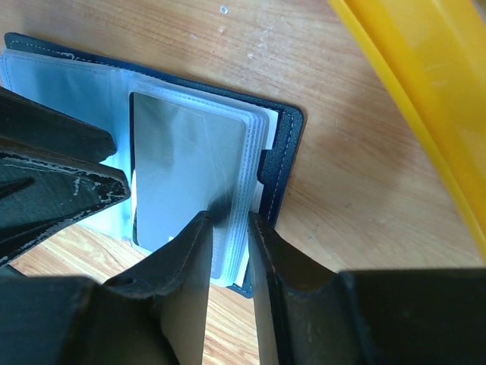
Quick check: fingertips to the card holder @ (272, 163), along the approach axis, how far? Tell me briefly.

1.0 cm.

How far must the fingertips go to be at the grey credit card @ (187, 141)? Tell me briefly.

Approximately 3.8 cm.

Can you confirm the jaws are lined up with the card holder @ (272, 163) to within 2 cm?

No

